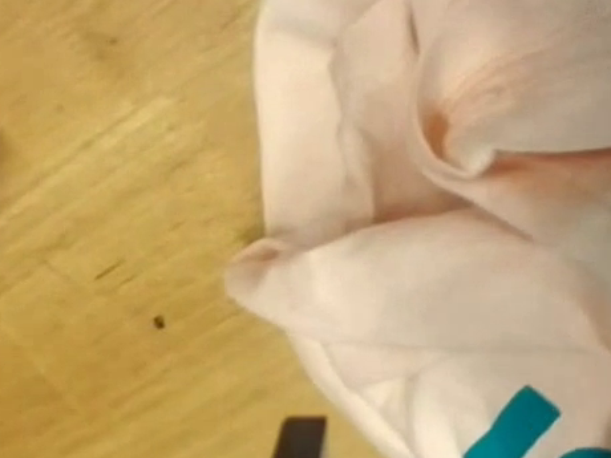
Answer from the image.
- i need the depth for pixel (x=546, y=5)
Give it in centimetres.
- 19.5 cm
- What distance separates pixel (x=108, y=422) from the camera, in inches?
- 14.1 in
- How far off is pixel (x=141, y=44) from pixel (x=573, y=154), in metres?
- 0.151 m
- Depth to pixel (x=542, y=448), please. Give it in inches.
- 9.2 in
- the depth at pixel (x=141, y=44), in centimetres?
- 29.8 cm
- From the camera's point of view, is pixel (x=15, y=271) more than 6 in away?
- Yes
